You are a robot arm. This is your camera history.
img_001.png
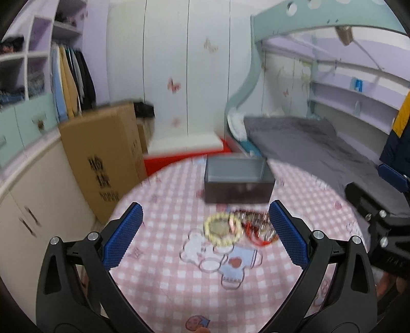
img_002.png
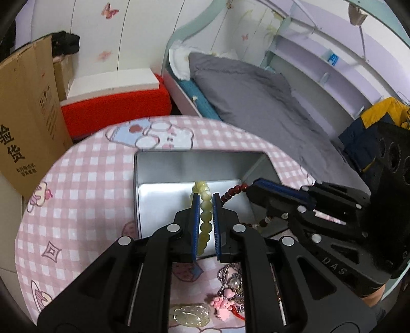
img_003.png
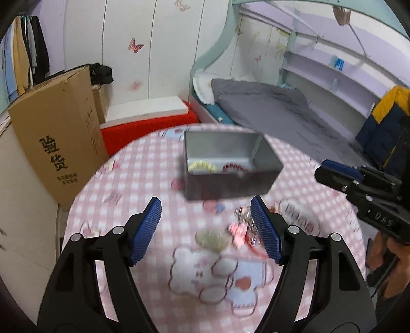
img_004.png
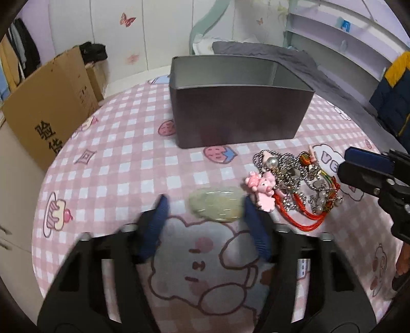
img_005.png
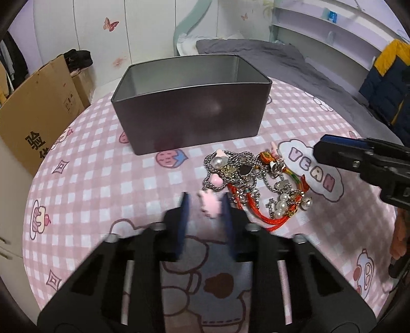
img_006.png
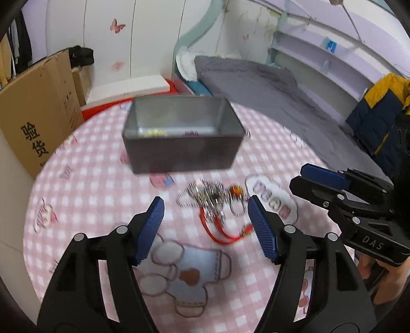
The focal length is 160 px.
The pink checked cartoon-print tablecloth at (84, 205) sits 15.0 cm from the camera.
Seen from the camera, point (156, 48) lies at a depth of 103.3 cm.
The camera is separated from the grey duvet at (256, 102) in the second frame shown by 89.3 cm.
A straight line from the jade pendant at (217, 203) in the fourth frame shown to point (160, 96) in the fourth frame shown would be 18.3 cm long.
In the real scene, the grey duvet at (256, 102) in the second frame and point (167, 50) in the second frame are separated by 79.9 cm, point to point.
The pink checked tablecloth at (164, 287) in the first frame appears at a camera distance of 16.7 cm.
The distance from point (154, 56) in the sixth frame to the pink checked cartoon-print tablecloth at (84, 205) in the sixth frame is 133.4 cm.
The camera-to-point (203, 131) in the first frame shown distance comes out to 158.0 cm.
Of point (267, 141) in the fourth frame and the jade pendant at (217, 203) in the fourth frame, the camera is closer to the jade pendant at (217, 203) in the fourth frame.
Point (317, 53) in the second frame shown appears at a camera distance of 98.2 cm.
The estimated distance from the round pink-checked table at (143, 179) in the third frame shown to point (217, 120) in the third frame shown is 85.9 cm.
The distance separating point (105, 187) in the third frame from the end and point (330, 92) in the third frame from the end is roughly 117.0 cm.
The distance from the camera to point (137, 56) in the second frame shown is 93.8 cm.
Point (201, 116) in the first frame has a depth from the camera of 149.9 cm.
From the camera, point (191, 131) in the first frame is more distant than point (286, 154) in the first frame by 61.2 cm.
